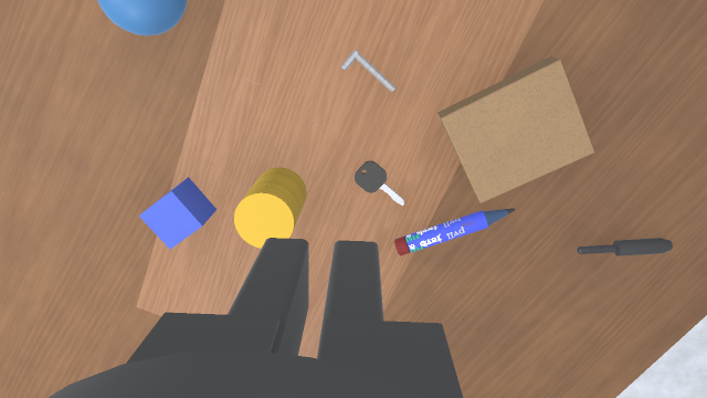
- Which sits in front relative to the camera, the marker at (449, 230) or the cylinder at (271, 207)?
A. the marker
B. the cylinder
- B
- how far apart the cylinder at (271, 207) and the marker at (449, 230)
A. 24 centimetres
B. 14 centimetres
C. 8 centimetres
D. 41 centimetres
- B
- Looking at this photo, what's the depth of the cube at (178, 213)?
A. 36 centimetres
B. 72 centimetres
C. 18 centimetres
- A
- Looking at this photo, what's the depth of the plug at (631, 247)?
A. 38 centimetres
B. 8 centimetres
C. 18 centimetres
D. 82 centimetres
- A
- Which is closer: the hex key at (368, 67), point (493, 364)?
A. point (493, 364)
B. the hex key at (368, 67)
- B
